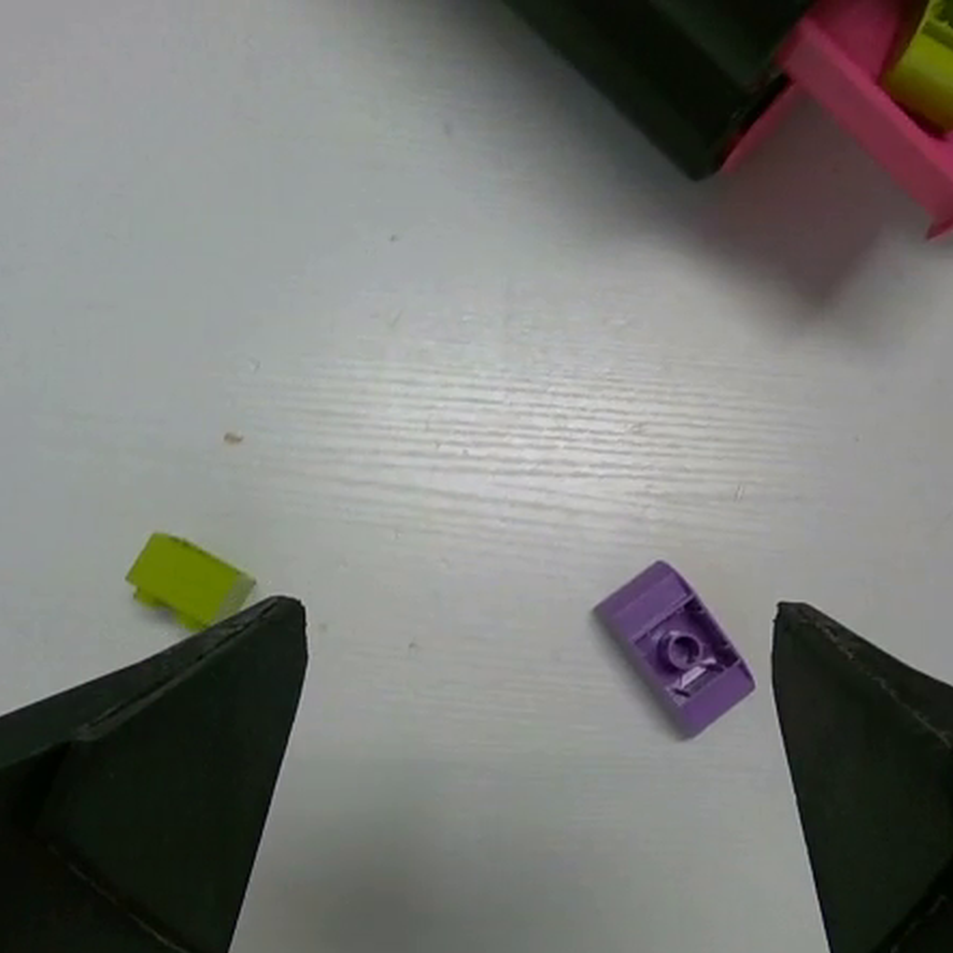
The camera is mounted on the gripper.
The yellow-green brick @ (x=181, y=579) lies at roughly 28.4 centimetres from the camera.
From the image, the width of the purple brick @ (x=689, y=661) is estimated at 3.5 centimetres.
Tip to tip, the purple brick @ (x=689, y=661) measures about 6.0 centimetres.
